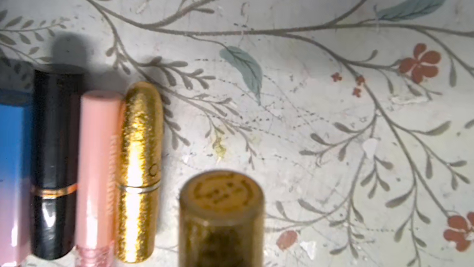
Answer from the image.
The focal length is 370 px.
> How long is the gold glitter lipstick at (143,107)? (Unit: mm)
75 millimeters
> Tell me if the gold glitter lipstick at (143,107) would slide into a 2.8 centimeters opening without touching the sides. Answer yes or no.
yes
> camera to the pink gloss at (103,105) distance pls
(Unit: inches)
6.0 inches
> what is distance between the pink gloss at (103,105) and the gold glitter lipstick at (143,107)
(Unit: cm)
1.7 centimeters
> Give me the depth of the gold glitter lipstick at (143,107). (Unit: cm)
15.1 centimeters
